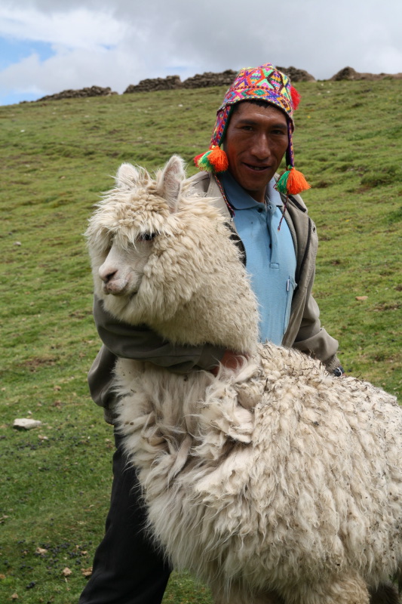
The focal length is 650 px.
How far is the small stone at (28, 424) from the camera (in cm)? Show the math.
Opposite edges: (12, 424), (41, 424)
Real size ≈ 27.8 cm
Apparent size = 41 - 12 = 29 px
Distance = focal length * real size / apparent size = 650 * 27.8 / 29 = 623.1 cm
